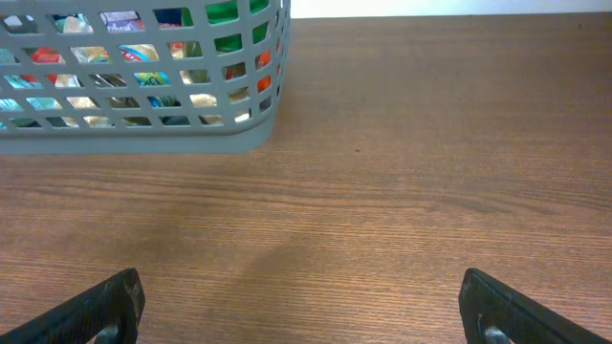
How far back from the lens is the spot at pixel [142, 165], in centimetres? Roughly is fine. 32 centimetres
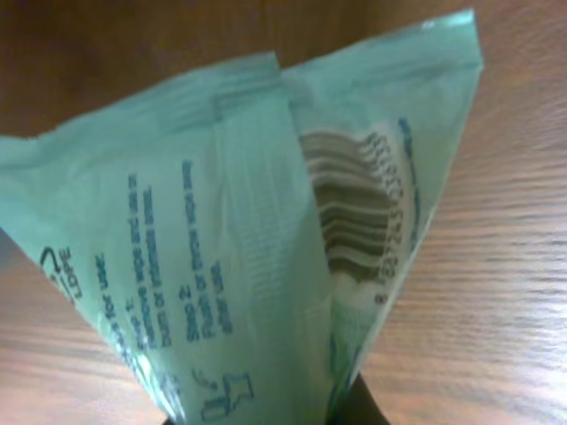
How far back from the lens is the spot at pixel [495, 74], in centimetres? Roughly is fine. 9 centimetres
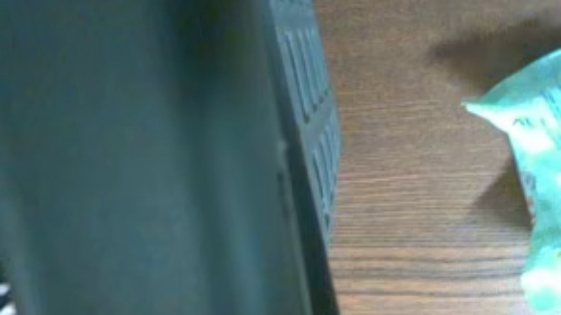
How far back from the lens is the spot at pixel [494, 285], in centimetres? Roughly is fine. 33 centimetres
